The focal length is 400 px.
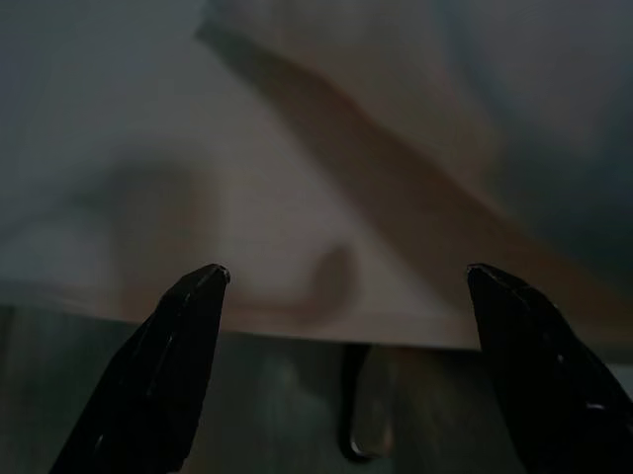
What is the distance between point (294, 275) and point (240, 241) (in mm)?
32

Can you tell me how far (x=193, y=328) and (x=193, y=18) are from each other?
0.675ft

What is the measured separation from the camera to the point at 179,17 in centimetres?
22.5

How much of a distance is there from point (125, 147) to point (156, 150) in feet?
0.06

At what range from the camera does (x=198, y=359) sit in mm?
86

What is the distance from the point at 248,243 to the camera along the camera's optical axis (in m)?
0.20

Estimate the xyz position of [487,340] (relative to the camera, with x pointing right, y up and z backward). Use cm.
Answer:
(4.1, -2.5, -9.8)

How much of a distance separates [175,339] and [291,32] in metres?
0.19

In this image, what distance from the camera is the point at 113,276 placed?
0.677 ft

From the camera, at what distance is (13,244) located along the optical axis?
0.21 meters

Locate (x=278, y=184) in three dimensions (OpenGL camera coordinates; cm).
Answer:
(-2.1, 2.7, -20.3)

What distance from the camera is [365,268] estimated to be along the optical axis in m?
0.19

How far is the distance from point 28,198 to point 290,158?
0.461ft

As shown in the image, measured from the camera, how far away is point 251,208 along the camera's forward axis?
0.20 m

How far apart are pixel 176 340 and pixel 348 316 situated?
0.13 meters

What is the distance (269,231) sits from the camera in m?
0.20

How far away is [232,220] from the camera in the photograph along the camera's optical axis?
0.665ft

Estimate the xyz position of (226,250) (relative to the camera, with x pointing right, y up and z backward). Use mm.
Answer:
(-47, -6, -201)
